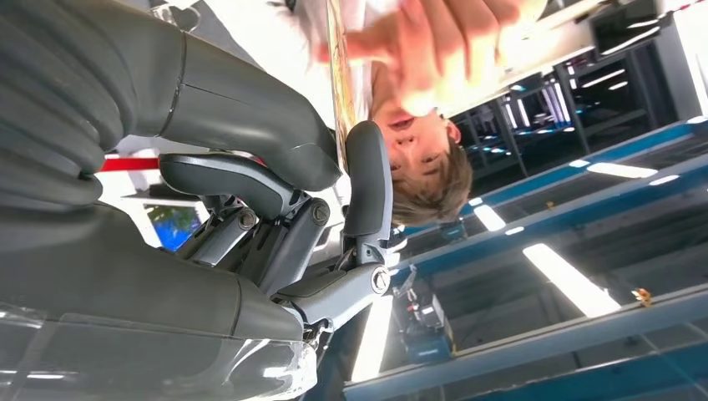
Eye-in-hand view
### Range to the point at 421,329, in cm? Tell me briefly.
Depth: 221 cm.

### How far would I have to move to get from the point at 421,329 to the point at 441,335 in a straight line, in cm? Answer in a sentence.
The distance is about 13 cm.

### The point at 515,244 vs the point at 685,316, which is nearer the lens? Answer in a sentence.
It's the point at 685,316.

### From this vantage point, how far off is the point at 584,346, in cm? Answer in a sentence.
I'd say 206 cm.

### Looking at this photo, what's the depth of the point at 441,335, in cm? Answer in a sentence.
I'd say 215 cm.

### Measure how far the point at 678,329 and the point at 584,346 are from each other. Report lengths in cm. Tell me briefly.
47 cm or so.

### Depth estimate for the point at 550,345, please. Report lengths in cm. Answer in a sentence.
The camera is 210 cm from the point at 550,345.

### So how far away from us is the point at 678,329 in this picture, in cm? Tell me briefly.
Estimated at 194 cm.

